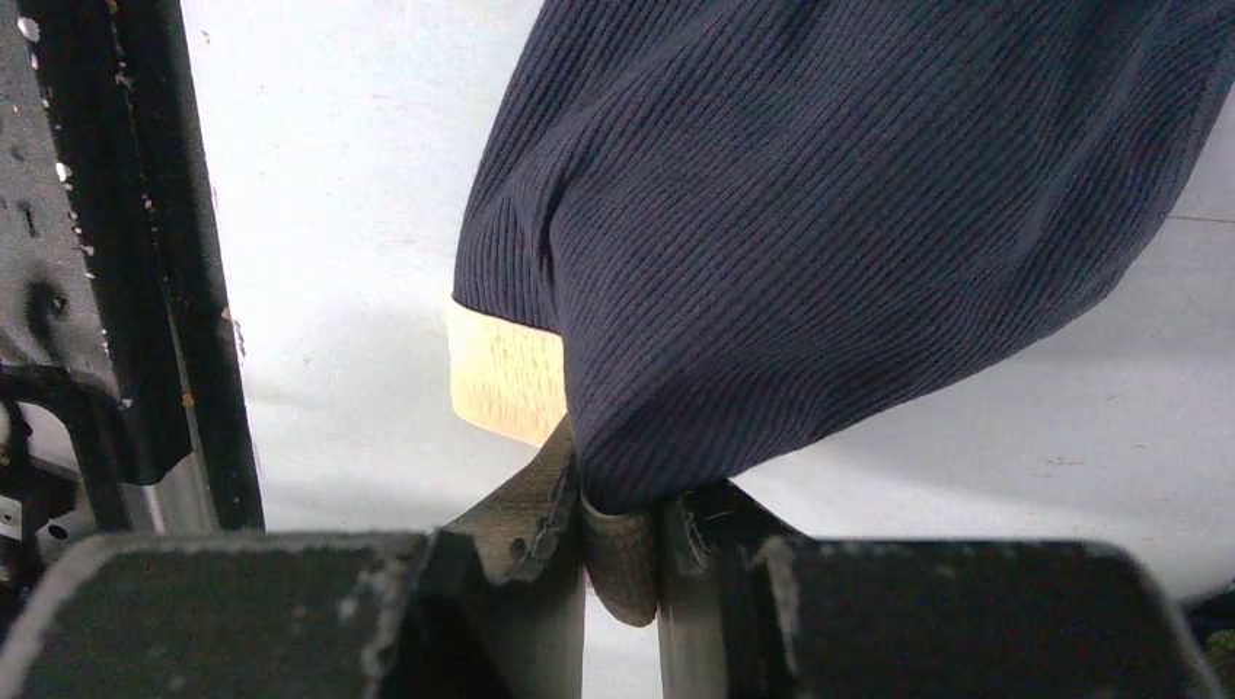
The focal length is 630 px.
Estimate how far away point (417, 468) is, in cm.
19.1
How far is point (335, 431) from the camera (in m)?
0.188
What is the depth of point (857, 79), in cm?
10.2
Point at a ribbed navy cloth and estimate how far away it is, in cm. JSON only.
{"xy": [816, 195], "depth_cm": 9.9}
